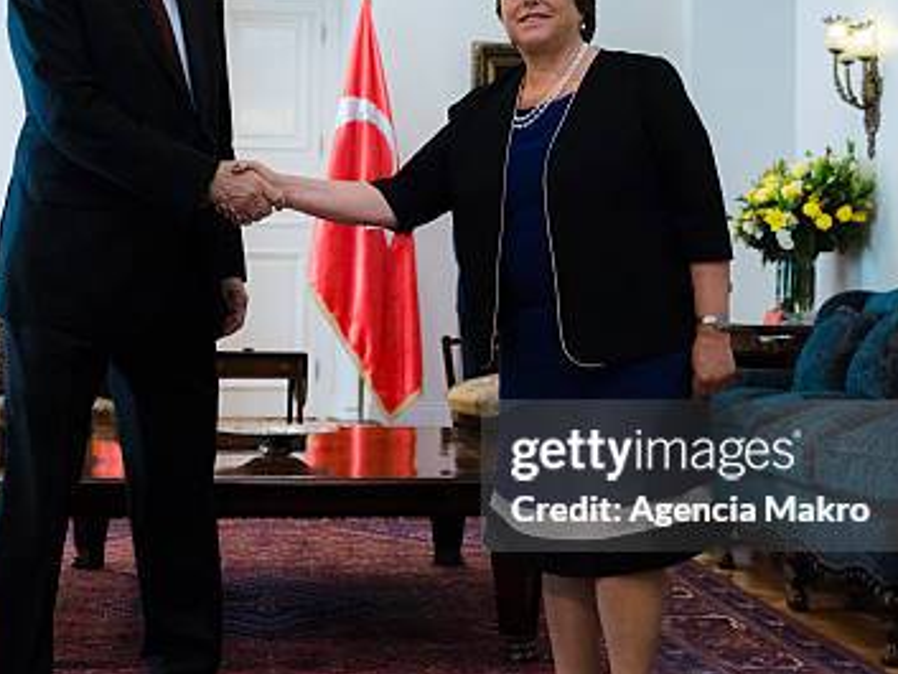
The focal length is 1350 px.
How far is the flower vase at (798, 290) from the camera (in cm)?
549.2
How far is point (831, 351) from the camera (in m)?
4.289
